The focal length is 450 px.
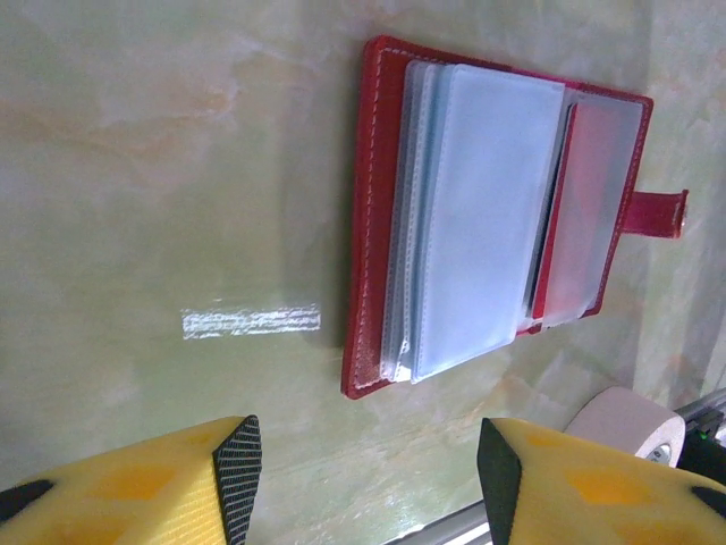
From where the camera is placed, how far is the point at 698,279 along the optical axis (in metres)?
0.324

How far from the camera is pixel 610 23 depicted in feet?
0.561

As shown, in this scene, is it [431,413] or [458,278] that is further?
[431,413]

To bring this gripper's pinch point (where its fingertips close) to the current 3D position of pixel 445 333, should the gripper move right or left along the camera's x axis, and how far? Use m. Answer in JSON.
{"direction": "right", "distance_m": 0.026}

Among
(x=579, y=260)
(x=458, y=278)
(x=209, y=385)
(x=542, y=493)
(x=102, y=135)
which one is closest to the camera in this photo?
(x=542, y=493)

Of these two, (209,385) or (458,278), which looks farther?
(458,278)

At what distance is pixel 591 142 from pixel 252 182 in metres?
0.137

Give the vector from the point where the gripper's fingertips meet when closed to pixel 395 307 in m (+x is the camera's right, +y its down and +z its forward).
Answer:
(0.009, -0.019, 0.039)

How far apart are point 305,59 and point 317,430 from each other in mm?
110

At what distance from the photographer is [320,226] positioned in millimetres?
123

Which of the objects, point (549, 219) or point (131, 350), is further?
point (549, 219)

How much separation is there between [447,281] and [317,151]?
5.7cm

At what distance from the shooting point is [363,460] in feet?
0.541

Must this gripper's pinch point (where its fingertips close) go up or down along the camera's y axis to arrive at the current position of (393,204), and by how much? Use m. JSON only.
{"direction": "up", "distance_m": 0.049}

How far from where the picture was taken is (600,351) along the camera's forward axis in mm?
260

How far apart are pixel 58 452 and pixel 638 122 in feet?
0.771

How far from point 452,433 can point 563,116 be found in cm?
13.5

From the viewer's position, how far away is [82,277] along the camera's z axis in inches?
3.66

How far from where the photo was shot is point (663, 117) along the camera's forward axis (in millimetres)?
218

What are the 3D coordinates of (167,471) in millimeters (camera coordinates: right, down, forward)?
(-30, 31, 68)

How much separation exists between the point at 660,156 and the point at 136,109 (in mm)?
246

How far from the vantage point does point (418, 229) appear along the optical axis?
0.417ft

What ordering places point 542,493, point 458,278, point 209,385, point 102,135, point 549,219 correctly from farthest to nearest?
point 549,219 > point 458,278 > point 209,385 > point 102,135 > point 542,493

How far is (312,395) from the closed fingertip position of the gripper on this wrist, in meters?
0.049

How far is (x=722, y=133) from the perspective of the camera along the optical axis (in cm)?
26.7

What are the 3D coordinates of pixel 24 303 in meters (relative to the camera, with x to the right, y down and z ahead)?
(-0.068, 0.006, 0.088)

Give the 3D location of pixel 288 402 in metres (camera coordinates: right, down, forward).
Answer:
(-0.023, 0.040, 0.136)
